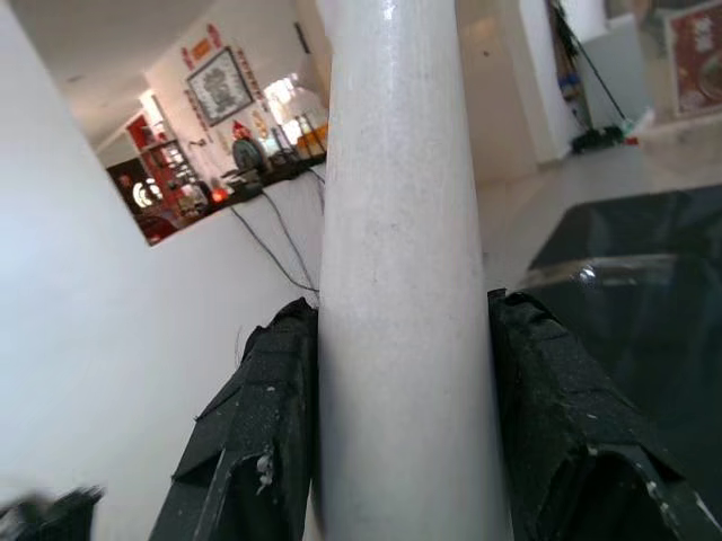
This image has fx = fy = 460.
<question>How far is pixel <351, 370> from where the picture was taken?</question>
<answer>~7.7 cm</answer>
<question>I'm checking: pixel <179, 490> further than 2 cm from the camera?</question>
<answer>yep</answer>
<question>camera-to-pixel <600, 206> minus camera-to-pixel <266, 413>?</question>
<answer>~63.1 cm</answer>
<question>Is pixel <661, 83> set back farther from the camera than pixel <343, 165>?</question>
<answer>yep</answer>
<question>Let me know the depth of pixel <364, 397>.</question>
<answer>~7.5 cm</answer>
